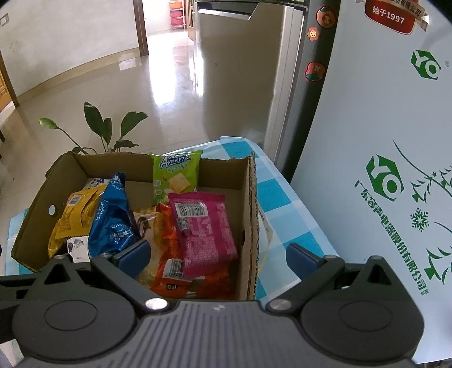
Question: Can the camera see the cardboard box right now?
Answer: Yes

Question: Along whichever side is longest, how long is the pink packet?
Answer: About 8.4 centimeters

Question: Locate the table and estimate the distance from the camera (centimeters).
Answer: 282,204, 32.4 centimeters

